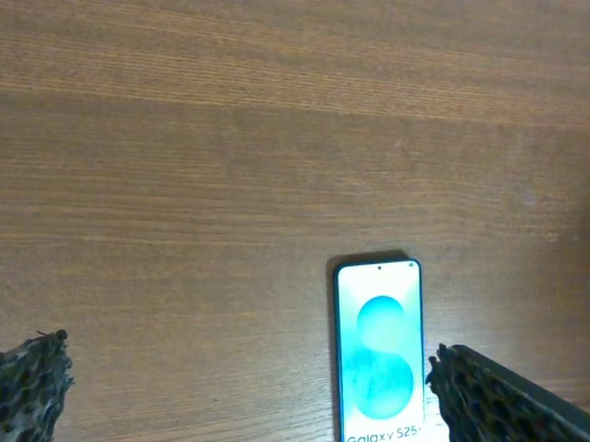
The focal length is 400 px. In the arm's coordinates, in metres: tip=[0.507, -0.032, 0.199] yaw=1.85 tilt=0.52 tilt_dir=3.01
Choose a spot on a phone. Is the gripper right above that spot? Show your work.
Phone: pixel (376, 286)
Where the gripper would land: (195, 271)
Error right in the picture ≈ 0.144 m
Error up in the picture ≈ -0.013 m
Picture right, in the arm's axes = (cos(yaw), sin(yaw)) = (cos(1.85), sin(1.85)) = (-0.276, 0.961)
Picture up, in the arm's axes = (-sin(yaw), cos(yaw)) = (-0.961, -0.276)
Move = error right × picture right + error up × picture up = 0.144 × (-0.276, 0.961) + (-0.013) × (-0.961, -0.276) = (-0.027, 0.142) m
New position = tip + move = (0.507, -0.032) + (-0.027, 0.142) = (0.480, 0.110) m
Distance to move = √((-0.027)² + 0.142²) = 0.145 m
Lined up (within 0.02 m)? 0.145 ≥ 0.02, so no
